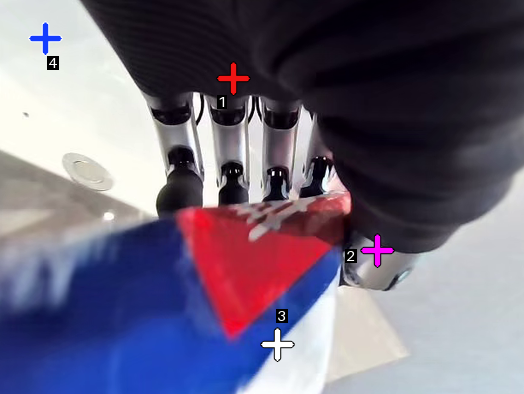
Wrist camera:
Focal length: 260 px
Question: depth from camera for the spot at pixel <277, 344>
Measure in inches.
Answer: Roughly 3.1 inches

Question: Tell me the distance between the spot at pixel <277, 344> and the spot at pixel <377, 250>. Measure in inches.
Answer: Roughly 1.6 inches

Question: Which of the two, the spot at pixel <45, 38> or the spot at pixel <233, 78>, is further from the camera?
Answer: The spot at pixel <45, 38>

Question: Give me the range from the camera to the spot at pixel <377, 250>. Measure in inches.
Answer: Roughly 3.0 inches

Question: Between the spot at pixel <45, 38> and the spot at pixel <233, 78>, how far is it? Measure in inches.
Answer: Roughly 12.7 inches

